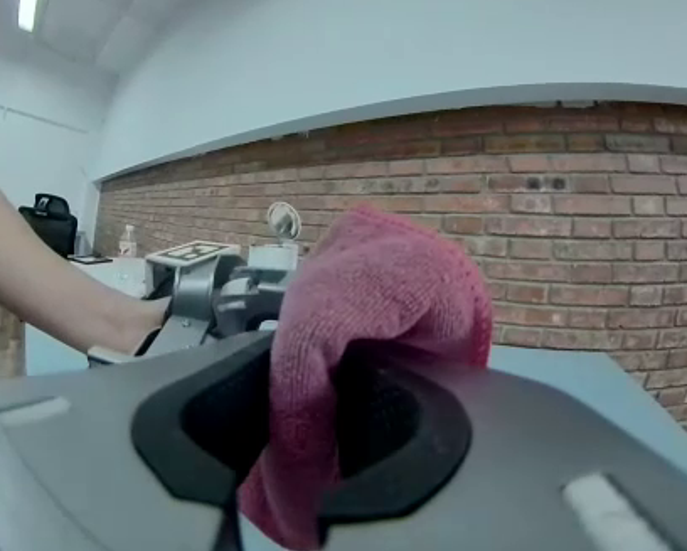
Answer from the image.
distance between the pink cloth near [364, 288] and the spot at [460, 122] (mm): 804
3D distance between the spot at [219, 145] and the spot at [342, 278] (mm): 1281
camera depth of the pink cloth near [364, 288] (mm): 94
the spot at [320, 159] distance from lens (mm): 881
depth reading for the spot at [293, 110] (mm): 764
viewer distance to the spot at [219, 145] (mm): 1035
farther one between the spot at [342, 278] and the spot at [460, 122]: spot at [460, 122]
